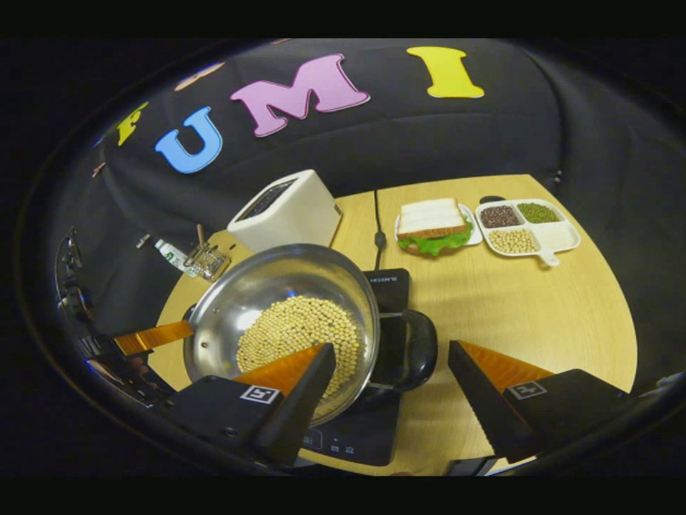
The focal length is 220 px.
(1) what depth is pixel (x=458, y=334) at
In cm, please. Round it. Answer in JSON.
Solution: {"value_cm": 19}
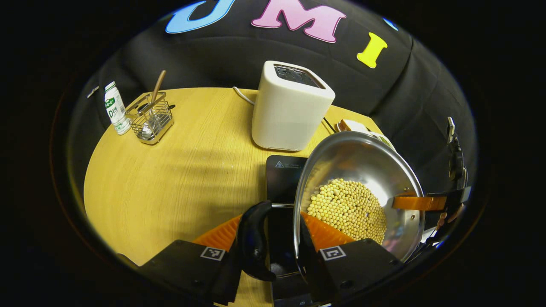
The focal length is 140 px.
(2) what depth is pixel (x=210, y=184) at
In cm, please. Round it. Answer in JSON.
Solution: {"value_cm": 22}
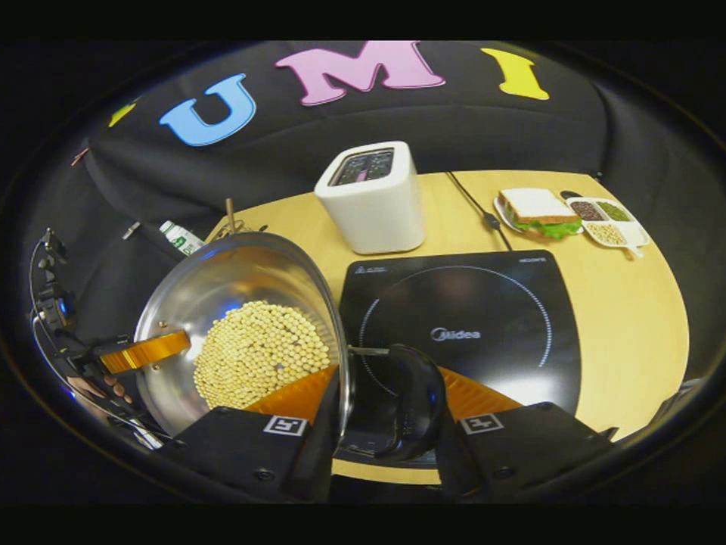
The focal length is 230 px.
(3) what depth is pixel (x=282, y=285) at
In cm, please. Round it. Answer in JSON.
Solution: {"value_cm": 21}
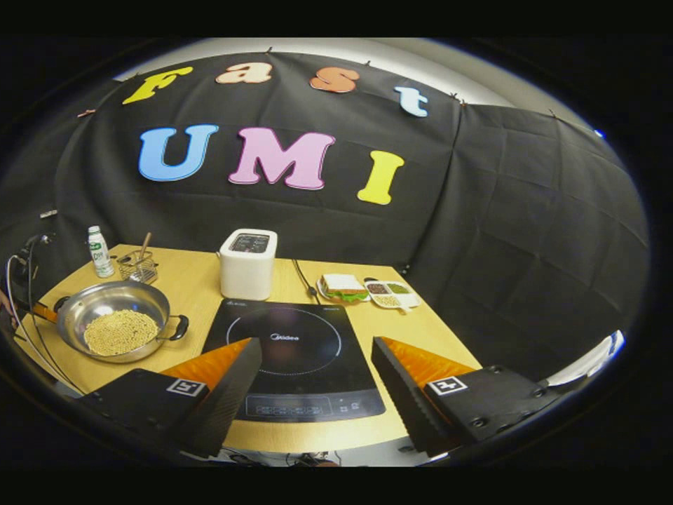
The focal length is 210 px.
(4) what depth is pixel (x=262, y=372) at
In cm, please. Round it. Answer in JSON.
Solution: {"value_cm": 26}
